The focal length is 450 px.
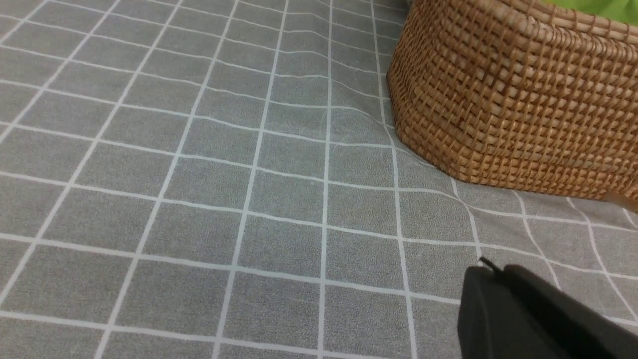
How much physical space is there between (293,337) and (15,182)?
17.0 centimetres

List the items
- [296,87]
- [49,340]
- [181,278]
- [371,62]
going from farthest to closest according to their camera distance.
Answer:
1. [371,62]
2. [296,87]
3. [181,278]
4. [49,340]

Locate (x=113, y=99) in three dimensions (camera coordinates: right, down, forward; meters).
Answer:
(-0.140, -0.057, 0.305)

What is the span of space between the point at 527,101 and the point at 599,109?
0.163ft

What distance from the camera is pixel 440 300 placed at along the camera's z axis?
25.1cm

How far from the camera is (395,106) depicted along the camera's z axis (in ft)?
1.199

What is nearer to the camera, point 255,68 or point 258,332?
point 258,332

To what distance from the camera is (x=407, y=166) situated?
316mm

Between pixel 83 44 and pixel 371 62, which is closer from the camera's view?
pixel 83 44

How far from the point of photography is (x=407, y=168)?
315 mm

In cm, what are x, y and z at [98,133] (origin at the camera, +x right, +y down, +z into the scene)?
(-13.8, -3.2, 27.9)

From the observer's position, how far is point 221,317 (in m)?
0.216

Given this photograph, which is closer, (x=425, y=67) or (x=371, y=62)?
(x=425, y=67)

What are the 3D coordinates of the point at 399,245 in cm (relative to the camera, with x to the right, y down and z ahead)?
(4.8, 3.7, 27.3)

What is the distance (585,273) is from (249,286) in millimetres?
217

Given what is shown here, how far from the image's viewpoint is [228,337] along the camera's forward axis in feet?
0.687

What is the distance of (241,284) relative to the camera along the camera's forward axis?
0.230m

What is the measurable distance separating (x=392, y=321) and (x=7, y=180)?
0.218 m

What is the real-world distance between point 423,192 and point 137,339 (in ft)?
0.629

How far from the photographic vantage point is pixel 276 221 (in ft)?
0.865

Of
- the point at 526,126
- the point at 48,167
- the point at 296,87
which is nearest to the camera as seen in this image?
the point at 48,167

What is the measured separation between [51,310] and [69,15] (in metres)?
0.265

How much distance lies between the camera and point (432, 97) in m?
0.318
